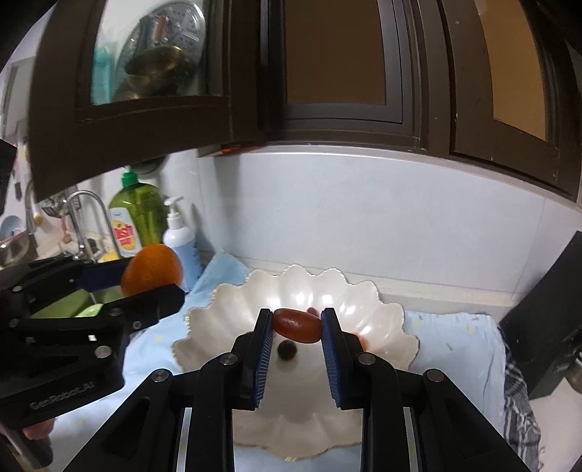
From the lens, the surface at (292, 395) is about 0.224m away.
From the lens, the surface at (186, 309) is about 0.367m away.
From the lens, the surface at (108, 275) is about 0.121m away.
From the lens, the surface at (166, 381) is about 0.060m away.
From the lens, the surface at (212, 148) is about 0.390m away.
From the lens, the surface at (364, 315) is about 0.301m away.
In camera coordinates, the surface at (378, 368) has a depth of 0.069m.
distance from the surface at (166, 381) to the surface at (108, 275) is roughly 0.105m
